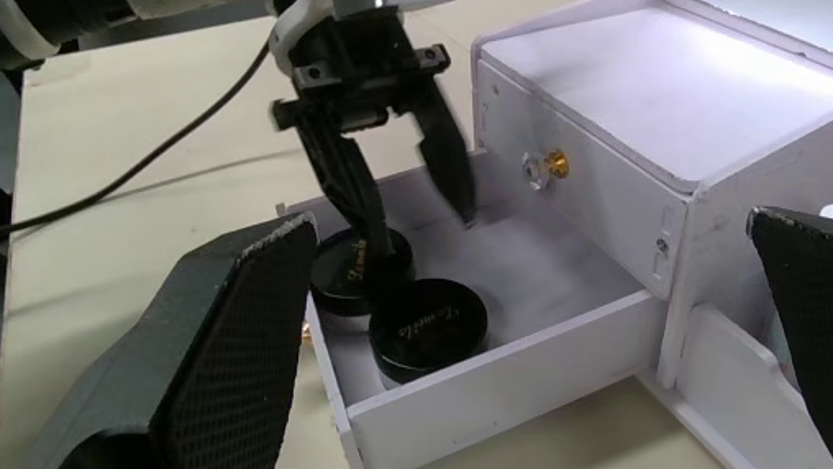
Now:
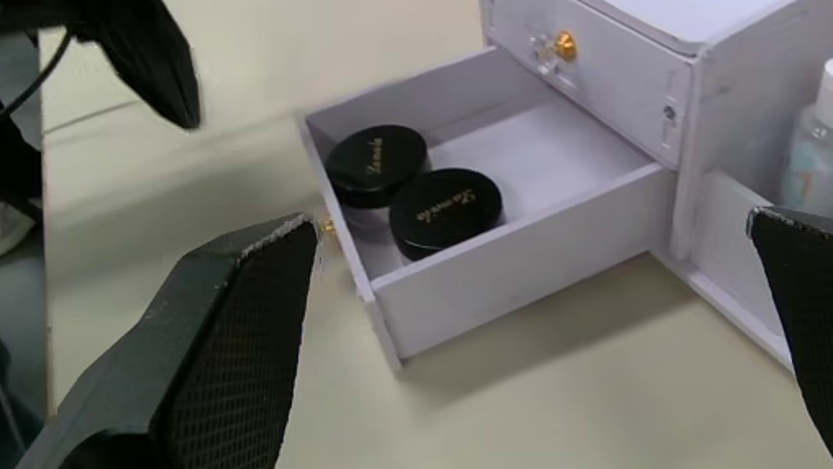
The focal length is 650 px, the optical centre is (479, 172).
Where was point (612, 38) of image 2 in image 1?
[607, 164]
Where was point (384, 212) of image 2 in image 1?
[364, 320]
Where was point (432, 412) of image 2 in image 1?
out of view
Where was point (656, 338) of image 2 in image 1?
out of view
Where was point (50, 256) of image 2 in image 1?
[8, 342]
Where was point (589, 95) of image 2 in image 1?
[580, 214]
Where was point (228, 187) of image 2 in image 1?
hidden
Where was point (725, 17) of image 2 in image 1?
[721, 154]
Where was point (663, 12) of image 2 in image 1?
[659, 144]
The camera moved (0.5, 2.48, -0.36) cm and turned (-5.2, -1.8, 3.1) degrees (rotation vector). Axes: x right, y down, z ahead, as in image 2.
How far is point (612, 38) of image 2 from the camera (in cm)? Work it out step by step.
Same point in image 1: (607, 164)
Lens distortion: small
Corrected for the turn = (607, 164) rotated by (5.2, 1.8, -3.1) degrees = (627, 97)
Disparity in y = 97 - 38 = 59 px
Pixels from centre = 97 - 172 = -75 px
Depth = (focal length · move down - pixels from centre · move ahead) / disparity = (650 · 2.48 - (-75) · (-0.36)) / 59 = (1612 - 27) / 59 = 1585 / 59 = 26.9 cm
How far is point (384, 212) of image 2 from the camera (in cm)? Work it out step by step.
Same point in image 1: (364, 320)
Lens distortion: small
Corrected for the turn = (364, 320) rotated by (5.2, 1.8, -3.1) degrees = (393, 264)
Disparity in y = 264 - 212 = 52 px
Pixels from centre = 264 - 172 = 92 px
Depth = (focal length · move down - pixels from centre · move ahead) / disparity = (650 · 2.48 - 92 · (-0.36)) / 52 = (1612 - (-33.12)) / 52 = 1645.12 / 52 = 31.6 cm
